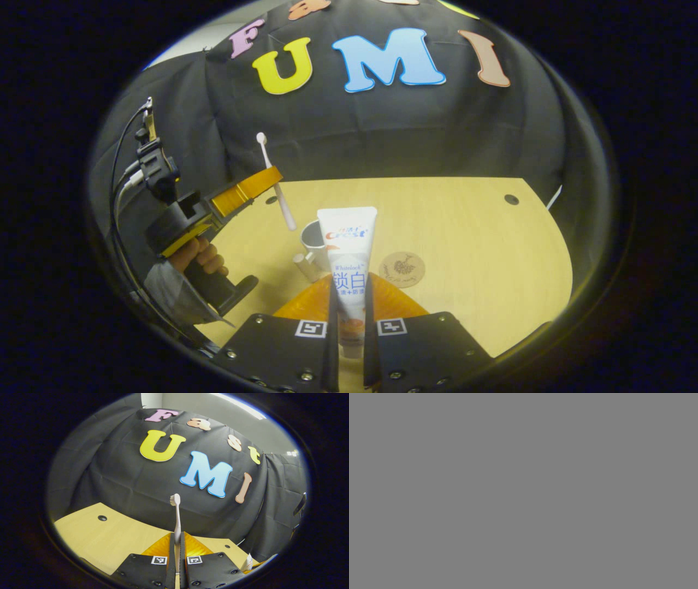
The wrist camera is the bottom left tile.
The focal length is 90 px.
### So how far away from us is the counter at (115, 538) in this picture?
approximately 29.0 cm

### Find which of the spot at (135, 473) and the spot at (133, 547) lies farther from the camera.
the spot at (135, 473)

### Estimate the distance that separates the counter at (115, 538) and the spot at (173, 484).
approximately 51.2 cm

